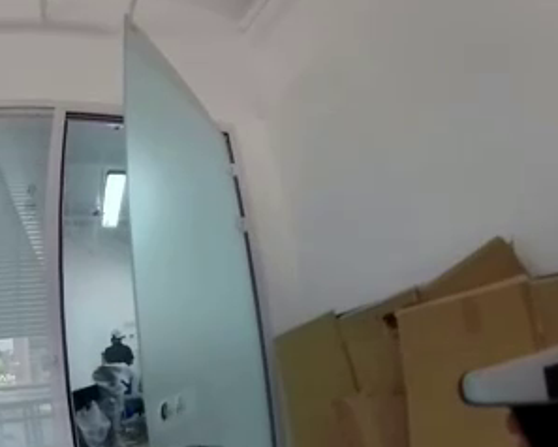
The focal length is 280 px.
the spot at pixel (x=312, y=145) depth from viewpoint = 148.4 centimetres
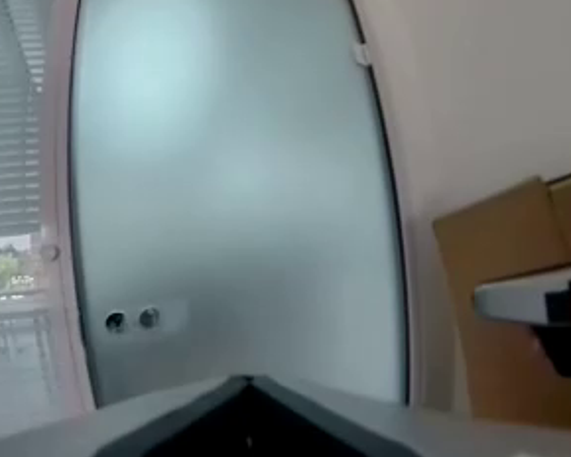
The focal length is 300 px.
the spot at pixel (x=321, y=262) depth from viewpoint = 72.9 centimetres
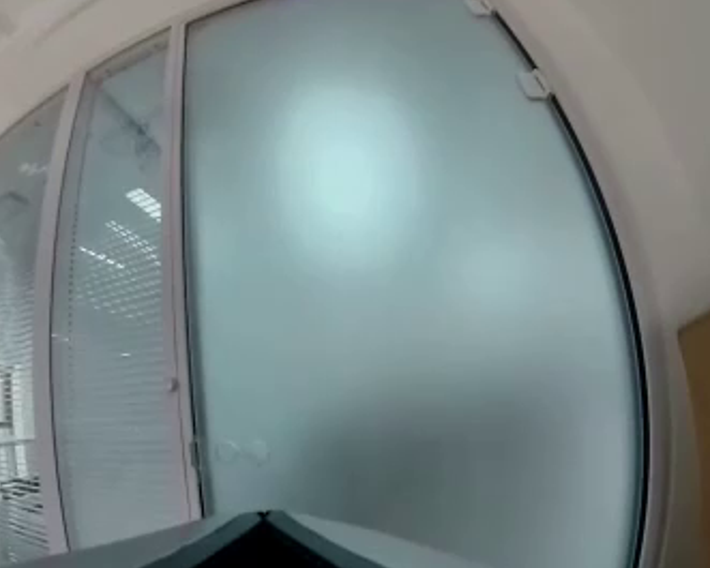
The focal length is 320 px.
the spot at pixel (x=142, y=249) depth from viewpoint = 62.5 centimetres
